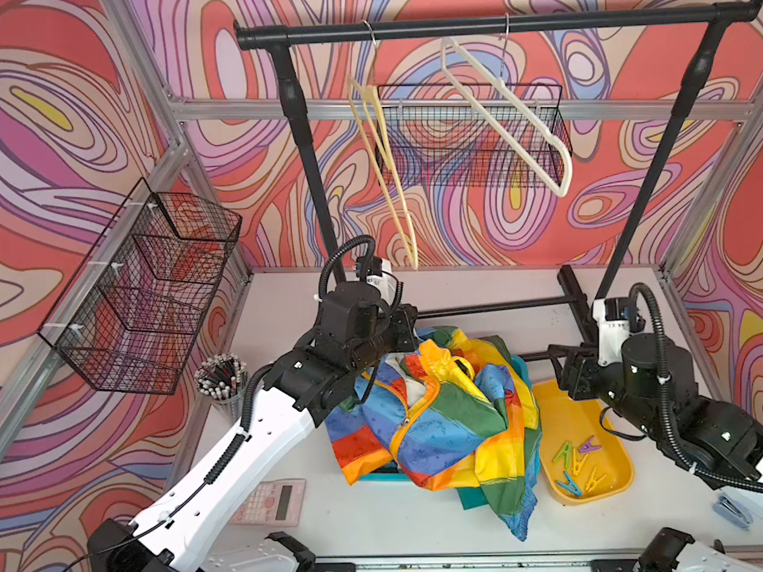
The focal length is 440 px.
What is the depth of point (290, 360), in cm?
53.4
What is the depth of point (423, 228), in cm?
117.1
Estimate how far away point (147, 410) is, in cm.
86.4
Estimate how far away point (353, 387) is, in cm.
54.2
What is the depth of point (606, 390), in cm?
57.4
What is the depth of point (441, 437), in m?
0.662
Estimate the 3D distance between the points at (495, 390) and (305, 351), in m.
0.287
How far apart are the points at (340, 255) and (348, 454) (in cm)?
39.2
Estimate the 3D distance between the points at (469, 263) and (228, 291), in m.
0.663
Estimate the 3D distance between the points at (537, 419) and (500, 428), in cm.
20.0
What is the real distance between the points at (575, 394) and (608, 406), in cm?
4.8
